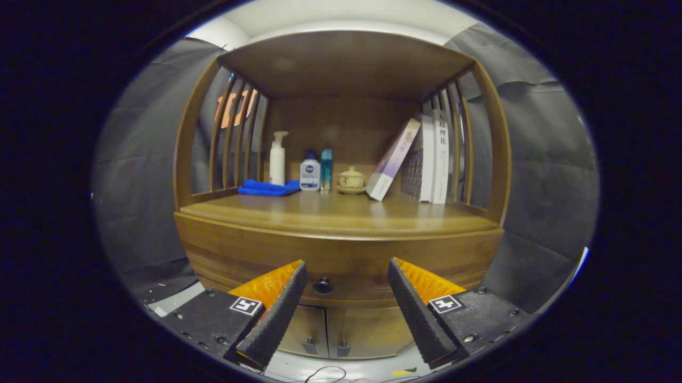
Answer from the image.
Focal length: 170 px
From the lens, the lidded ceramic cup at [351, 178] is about 45.8 cm away.
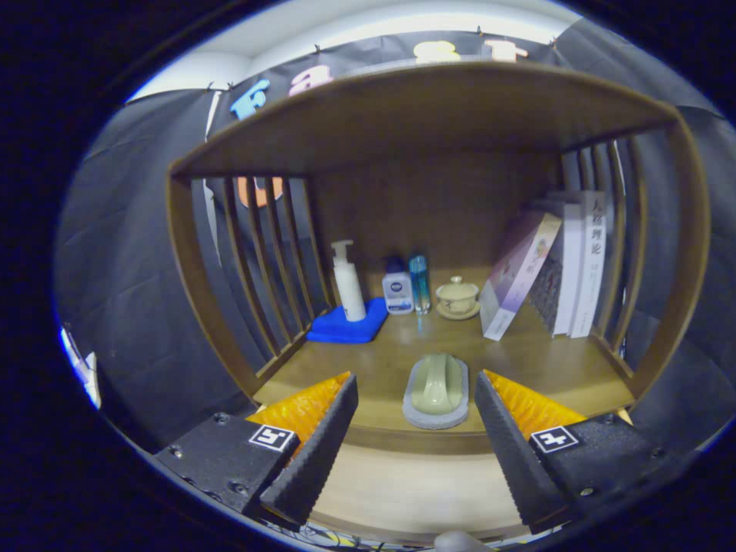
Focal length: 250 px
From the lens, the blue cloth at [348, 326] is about 46.3 cm away.
